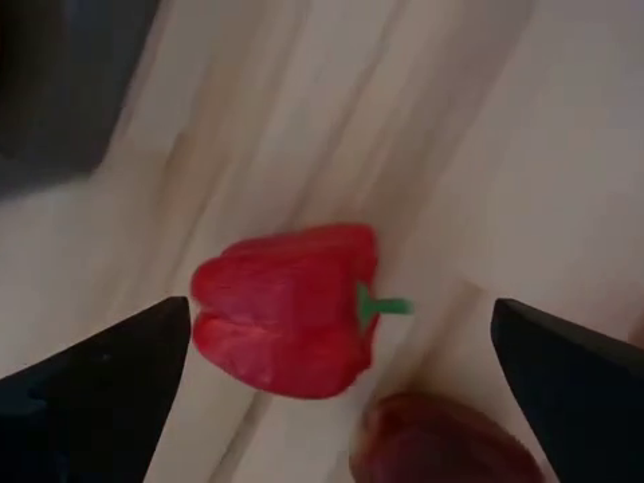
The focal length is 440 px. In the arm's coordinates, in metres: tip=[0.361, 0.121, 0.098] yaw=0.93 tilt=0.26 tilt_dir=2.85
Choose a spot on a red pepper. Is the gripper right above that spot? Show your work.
Red pepper: pixel (286, 309)
Where the gripper would land: (350, 282)
Offset right in the image ≈ -0.022 m
Offset up in the image ≈ -0.009 m
Image right, in the arm's axes = (cos(yaw), sin(yaw)) = (cos(0.93), sin(0.93)) = (0.598, 0.802)
Image up, in the arm's axes = (-sin(yaw), cos(yaw)) = (-0.802, 0.598)
Move = offset right × image right + offset up × image up = -0.022 × (0.598, 0.802) + (-0.009) × (-0.802, 0.598) = (-0.006, -0.023) m
New position = tip + move = (0.361, 0.121) + (-0.006, -0.023) = (0.355, 0.098) m
Length of the move = √((-0.006)² + (-0.023)²) = 0.024 m
Lined up (within 0.02 m)? 0.024 ≥ 0.02, so no
